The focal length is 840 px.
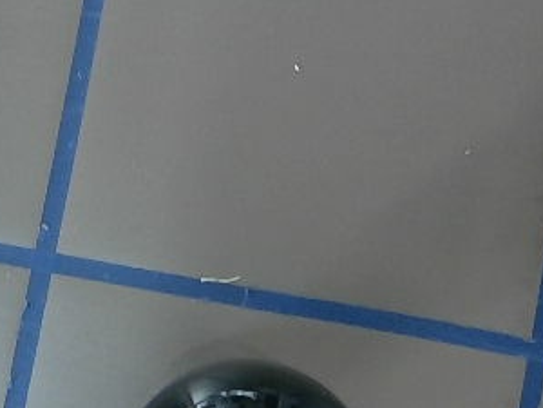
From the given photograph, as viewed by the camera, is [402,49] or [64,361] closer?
[64,361]

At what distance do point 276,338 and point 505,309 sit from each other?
11.1 centimetres

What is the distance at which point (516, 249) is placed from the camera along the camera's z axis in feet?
1.35

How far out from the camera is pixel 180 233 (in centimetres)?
40.0

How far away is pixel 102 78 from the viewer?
40.4cm

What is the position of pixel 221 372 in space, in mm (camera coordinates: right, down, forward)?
(-13, 45, 223)

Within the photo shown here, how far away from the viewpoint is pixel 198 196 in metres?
0.40

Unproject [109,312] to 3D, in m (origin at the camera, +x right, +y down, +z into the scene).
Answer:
(-0.077, 0.052, 0.394)

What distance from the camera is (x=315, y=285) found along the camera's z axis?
0.40m

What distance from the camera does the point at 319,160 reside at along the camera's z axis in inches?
16.06

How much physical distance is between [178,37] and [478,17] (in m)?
0.15

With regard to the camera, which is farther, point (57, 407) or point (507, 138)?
point (507, 138)

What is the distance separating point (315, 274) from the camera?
40.3cm

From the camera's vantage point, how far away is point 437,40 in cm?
41.8

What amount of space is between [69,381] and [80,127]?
0.399 ft

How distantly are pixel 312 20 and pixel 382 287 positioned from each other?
133mm

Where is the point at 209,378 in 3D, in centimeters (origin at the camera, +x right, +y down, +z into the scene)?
(-1.7, 4.6, 22.1)

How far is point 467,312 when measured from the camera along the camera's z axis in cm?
40.7

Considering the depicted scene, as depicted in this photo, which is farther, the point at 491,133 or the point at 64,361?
the point at 491,133

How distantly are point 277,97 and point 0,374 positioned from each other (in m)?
0.19

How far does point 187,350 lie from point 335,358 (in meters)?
0.07
